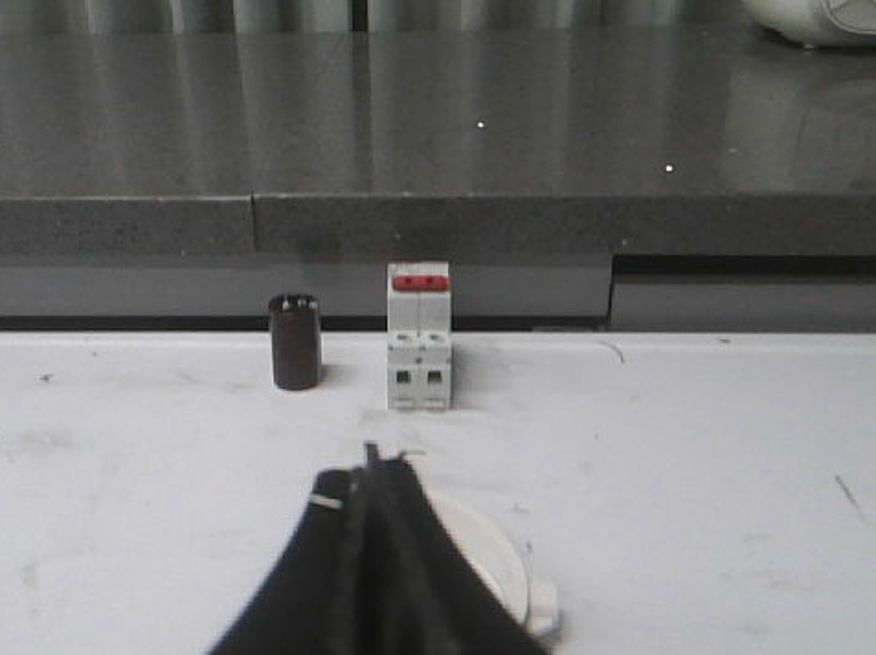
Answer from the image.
- the dark cylinder seen at x=294, y=321 left/right from fingers (mm; use signs: + is left): +39
- the dark cylinder seen at x=294, y=321 distance along gripper axis (mm): 378
